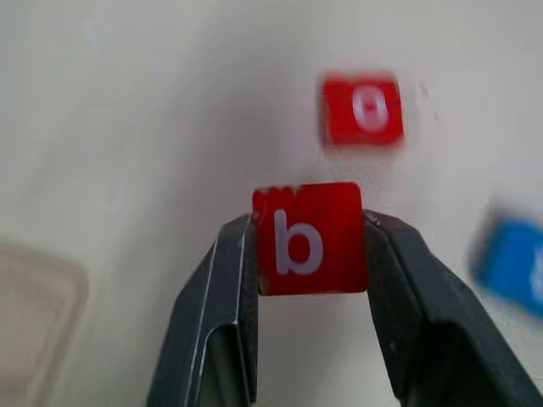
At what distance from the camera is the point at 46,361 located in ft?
0.39

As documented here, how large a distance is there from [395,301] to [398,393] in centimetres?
2.0

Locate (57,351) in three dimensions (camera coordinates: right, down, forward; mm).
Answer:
(-76, 54, 120)

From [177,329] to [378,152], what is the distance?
0.10 meters

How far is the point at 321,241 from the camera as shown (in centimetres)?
9.2

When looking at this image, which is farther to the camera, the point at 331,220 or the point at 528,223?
the point at 528,223

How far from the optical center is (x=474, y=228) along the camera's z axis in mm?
122

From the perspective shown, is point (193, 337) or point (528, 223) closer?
point (193, 337)

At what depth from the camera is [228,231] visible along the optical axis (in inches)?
3.38

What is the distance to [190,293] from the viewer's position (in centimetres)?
6.6

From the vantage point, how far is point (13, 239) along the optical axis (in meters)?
0.13

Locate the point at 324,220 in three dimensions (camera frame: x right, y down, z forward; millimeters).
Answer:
(16, 5, 93)

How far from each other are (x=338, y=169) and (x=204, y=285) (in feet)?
0.27

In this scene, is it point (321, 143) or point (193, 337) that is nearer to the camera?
point (193, 337)

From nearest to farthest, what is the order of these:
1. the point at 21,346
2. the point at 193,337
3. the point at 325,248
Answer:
the point at 193,337
the point at 325,248
the point at 21,346

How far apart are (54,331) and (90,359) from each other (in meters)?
0.02

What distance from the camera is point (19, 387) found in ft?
0.39

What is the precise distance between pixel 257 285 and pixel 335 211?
0.03 meters

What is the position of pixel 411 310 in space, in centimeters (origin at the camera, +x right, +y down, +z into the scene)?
(2.7, 2.0, 6.1)

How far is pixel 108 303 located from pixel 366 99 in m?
0.12

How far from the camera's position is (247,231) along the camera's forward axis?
0.09 meters

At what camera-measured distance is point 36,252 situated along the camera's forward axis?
128 millimetres

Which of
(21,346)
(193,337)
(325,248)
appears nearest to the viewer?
(193,337)
